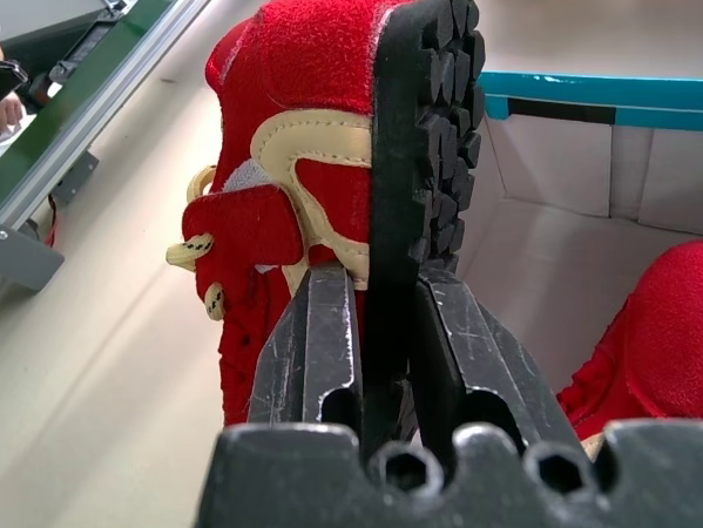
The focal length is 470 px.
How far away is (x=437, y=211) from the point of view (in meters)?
0.092

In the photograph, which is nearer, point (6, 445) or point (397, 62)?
point (397, 62)

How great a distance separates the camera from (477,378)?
0.063 meters

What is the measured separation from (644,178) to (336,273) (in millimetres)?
148

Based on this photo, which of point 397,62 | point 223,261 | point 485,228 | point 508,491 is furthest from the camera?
point 485,228

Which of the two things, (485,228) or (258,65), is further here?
(485,228)

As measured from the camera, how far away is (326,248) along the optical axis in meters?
0.092

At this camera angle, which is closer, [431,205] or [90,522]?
[431,205]

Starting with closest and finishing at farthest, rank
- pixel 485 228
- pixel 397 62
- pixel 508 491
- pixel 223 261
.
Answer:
pixel 508 491 → pixel 397 62 → pixel 223 261 → pixel 485 228

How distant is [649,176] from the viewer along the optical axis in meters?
0.173

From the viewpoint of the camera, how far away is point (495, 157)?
0.692 feet

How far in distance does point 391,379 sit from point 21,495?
29.2 centimetres

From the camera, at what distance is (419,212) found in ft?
0.264

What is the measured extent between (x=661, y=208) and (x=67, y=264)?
40.7 centimetres

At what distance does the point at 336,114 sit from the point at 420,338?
1.62 inches

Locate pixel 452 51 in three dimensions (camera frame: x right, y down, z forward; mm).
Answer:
(19, -41, 89)

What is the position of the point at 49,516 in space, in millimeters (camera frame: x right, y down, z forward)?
(-167, 140, 252)

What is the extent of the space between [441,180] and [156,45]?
461mm

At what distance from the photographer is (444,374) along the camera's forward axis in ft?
0.217

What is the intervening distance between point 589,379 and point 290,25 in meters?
0.131

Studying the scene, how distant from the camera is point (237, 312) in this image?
0.123 m

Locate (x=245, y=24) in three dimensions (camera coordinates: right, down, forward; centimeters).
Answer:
(-2.4, -5.5, 10.3)

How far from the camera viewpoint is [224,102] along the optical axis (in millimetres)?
103
